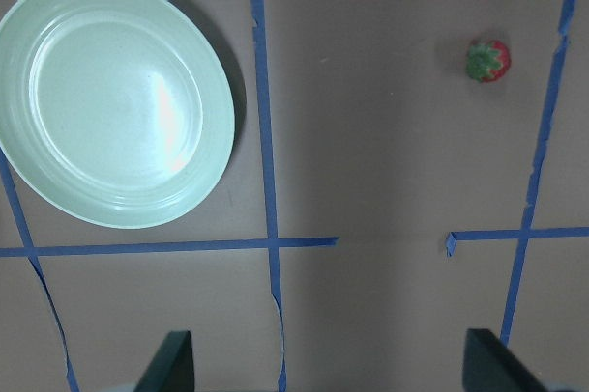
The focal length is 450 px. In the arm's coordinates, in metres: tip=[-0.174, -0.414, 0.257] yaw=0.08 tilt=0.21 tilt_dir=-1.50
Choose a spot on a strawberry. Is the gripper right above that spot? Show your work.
Strawberry: at (487, 58)
Spot straight below the gripper: (313, 154)
Gap right in the image ~ 0.130 m
Gap up in the image ~ 0.078 m
Image right, in the arm's axes = (cos(yaw), sin(yaw)) = (cos(0.08), sin(0.08)) = (0.997, 0.080)
Image up, in the arm's axes = (-sin(yaw), cos(yaw)) = (-0.080, 0.997)
Move = gap right * image right + gap up * image up = 0.130 * (0.997, 0.080) + 0.078 * (-0.080, 0.997) = (0.123, 0.088) m
New position = tip + move = (-0.174, -0.414) + (0.123, 0.088) = (-0.051, -0.326) m
Distance to move = sqrt(0.123**2 + 0.088**2) = 0.151 m
Lined up (within 0.02 m)? 0.151 >= 0.02, so no
